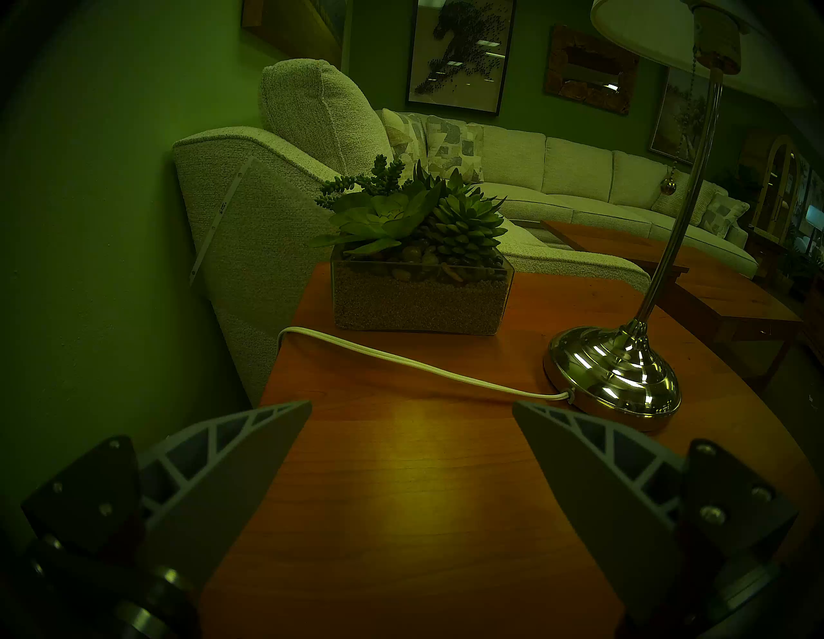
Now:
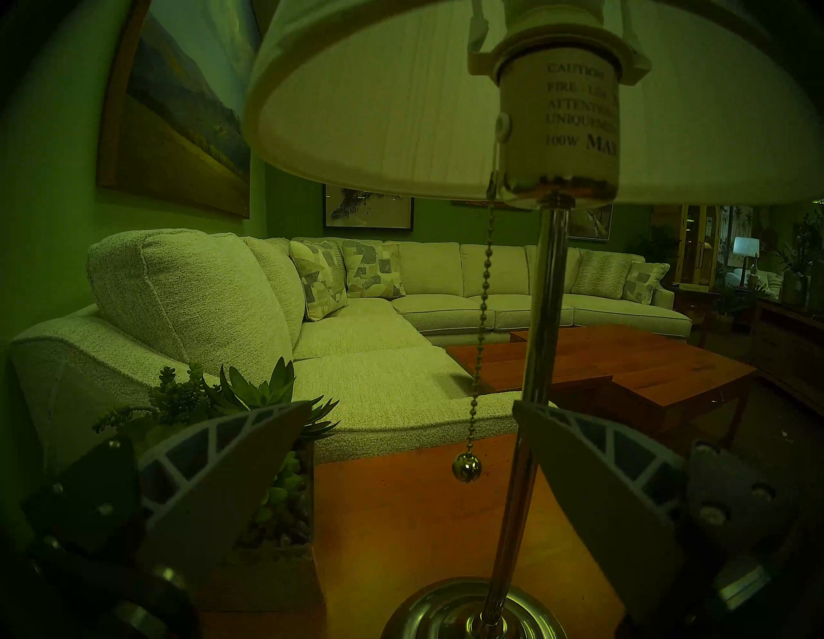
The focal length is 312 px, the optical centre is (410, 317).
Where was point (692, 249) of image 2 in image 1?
[771, 203]
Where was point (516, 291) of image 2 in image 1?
[595, 196]
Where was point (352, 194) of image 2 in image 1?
[439, 68]
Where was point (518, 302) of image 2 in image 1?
[596, 207]
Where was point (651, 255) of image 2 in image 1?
[734, 191]
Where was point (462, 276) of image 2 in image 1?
[543, 171]
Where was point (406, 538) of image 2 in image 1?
[543, 313]
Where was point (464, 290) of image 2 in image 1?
[543, 186]
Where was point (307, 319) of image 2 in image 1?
hidden
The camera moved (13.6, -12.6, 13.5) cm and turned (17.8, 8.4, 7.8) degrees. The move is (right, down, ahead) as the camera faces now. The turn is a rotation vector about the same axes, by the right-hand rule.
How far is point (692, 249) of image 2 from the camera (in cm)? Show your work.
Match in image 1: (771, 203)
Lens distortion: too large to triangulate
Depth ≈ 321.9 cm
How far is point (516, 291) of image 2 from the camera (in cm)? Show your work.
Match in image 1: (595, 196)
Lens distortion: too large to triangulate
Depth ≈ 266.0 cm
